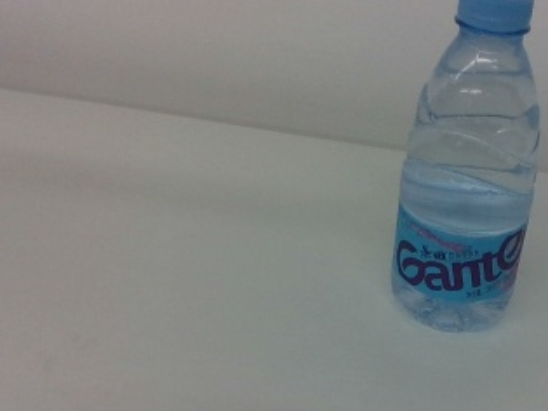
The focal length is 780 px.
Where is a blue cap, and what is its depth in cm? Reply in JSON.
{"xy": [494, 0], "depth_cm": 30.2}
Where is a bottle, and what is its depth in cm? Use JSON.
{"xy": [468, 175], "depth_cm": 34.2}
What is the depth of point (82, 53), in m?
0.616
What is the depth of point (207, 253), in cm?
43.7
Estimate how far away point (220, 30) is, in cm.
59.5
